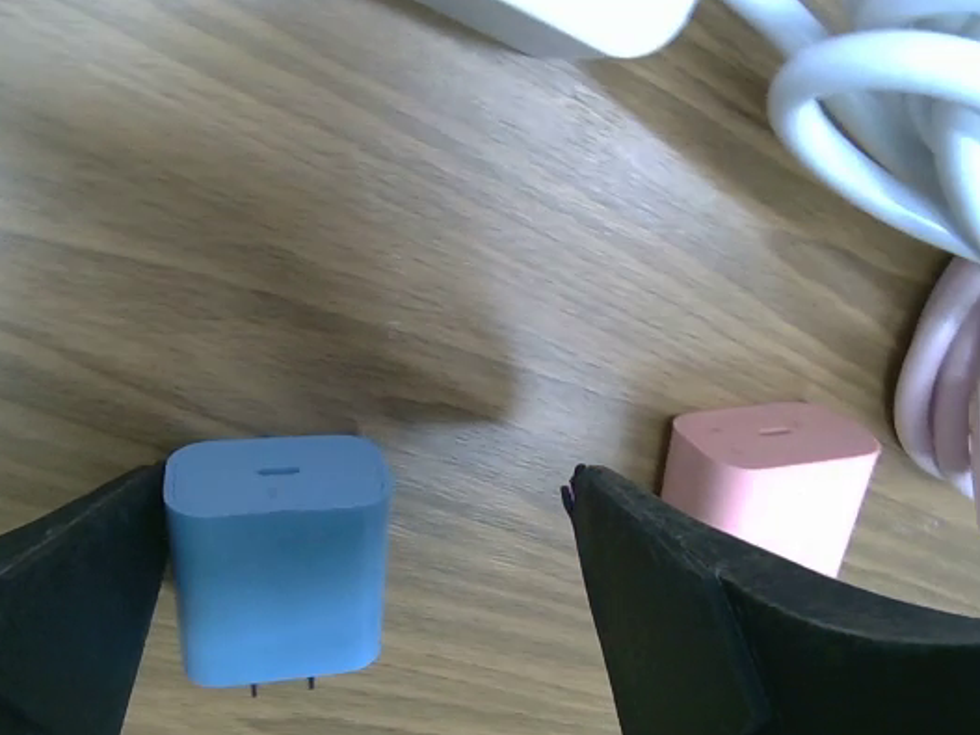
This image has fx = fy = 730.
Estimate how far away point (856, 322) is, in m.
0.175
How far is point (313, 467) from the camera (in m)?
0.138
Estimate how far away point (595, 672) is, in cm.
20.7
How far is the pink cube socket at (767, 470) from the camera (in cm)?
16.1
